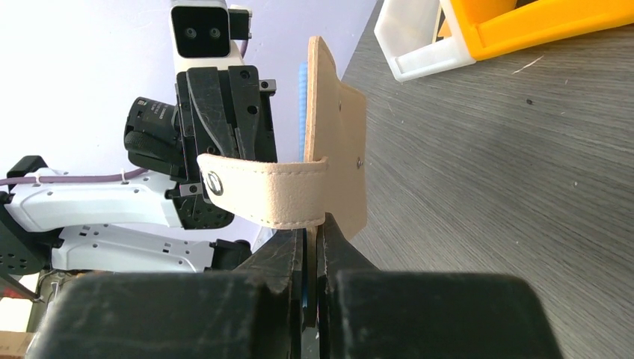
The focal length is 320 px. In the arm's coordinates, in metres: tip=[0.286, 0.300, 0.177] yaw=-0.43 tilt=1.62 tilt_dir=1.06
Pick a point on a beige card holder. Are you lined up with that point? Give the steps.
Beige card holder: pixel (282, 194)
Where the gripper would land if lowered vertically: (312, 217)
Error right in the picture: about 0.030 m, ignoring height (the point only appears left of the landing spot because of the viewpoint)
Error up in the picture: about -0.022 m, ignoring height (the point only appears above the landing spot because of the viewpoint)
Picture right, in the arm's axes = (cos(yaw), sin(yaw)) = (cos(-0.43), sin(-0.43)) = (0.909, -0.417)
Picture up, in the arm's axes = (-sin(yaw), cos(yaw)) = (0.417, 0.909)
Move = error right * picture right + error up * picture up = 0.030 * (0.909, -0.417) + (-0.022) * (0.417, 0.909) = (0.018, -0.033) m
Target = tip + move = (0.286, 0.300) + (0.018, -0.033) = (0.304, 0.267) m
Length of the move = sqrt(0.018^2 + (-0.033)^2) = 0.038 m
Lined up (within 0.02 m)? 0.038 >= 0.02, so no
